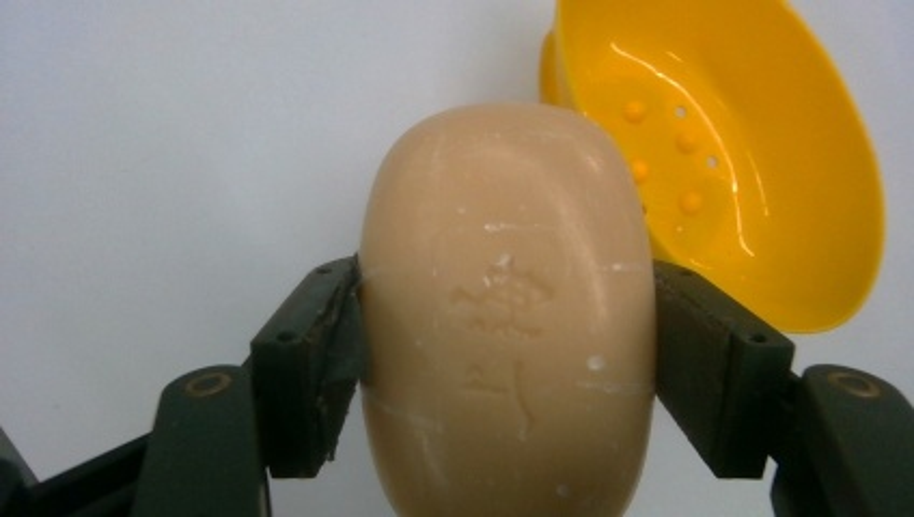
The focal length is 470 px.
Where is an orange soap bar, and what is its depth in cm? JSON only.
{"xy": [505, 294], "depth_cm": 7.3}
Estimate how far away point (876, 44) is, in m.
0.203
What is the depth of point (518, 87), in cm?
18.6
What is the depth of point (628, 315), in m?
0.076
